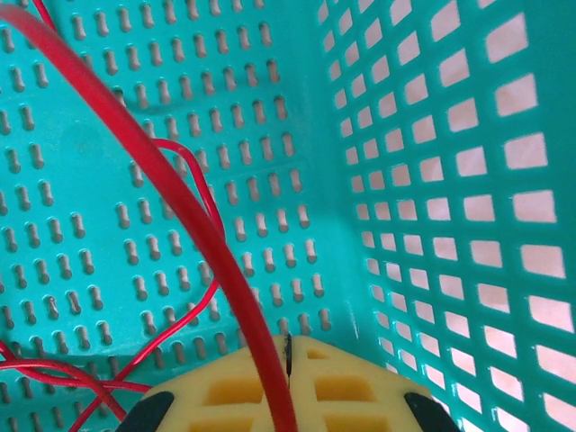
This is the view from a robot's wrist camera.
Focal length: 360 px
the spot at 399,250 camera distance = 0.115m.
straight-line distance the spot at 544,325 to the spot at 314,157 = 0.097m.
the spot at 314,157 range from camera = 0.145m.
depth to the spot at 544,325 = 0.070m.
